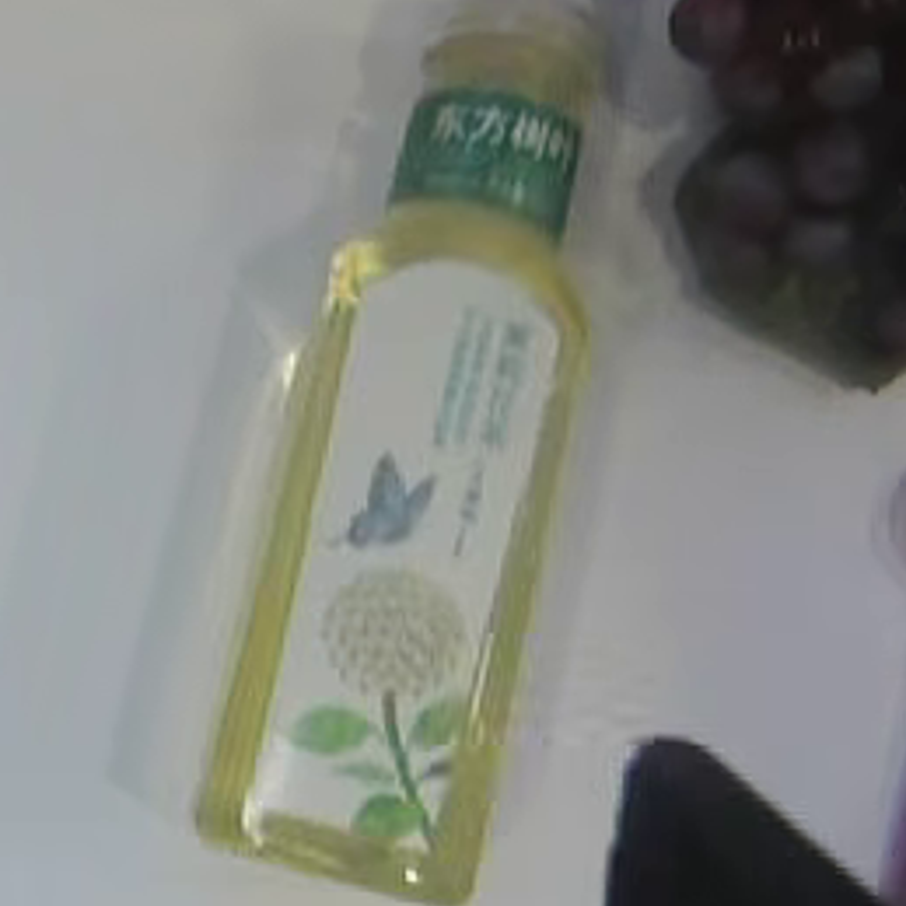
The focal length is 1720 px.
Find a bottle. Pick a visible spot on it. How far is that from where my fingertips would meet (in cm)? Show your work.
Where the fingertips would meet: pixel (241, 861), depth ≈ 12.0 cm
Bottle: pixel (442, 362), depth ≈ 36.0 cm
Forward = object depth − fingertip depth = 36.0 − 12.0 = 24.0 cm
Right of the fingertips ≈ 4.7 cm
Down from the fingertips ≈ -4.1 cm
Distance = √(forward² + right² + down²) = √(24.0² + 4.7² + (-4.1)²) = 24.8 cm
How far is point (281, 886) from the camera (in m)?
0.397
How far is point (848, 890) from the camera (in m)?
0.096
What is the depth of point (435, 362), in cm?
36.0
